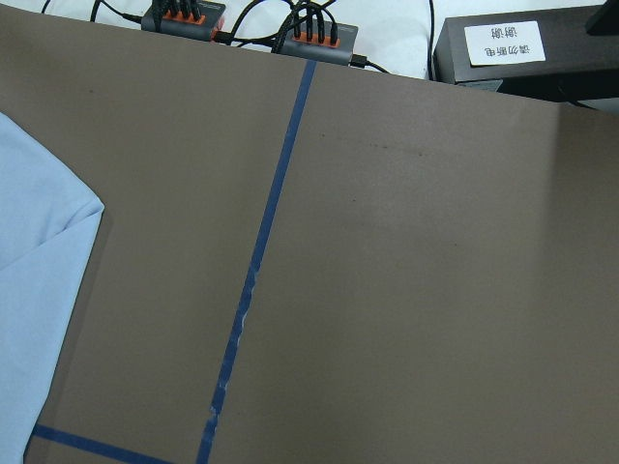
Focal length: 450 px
The distance between the lens and the spot at pixel (21, 402) is 15.4 inches.
The distance between the lens and the spot at pixel (384, 414) is 14.9 inches.
The distance between the lens and the spot at pixel (494, 302) is 15.6 inches.
The distance between the lens and the spot at pixel (309, 50) is 21.3 inches.
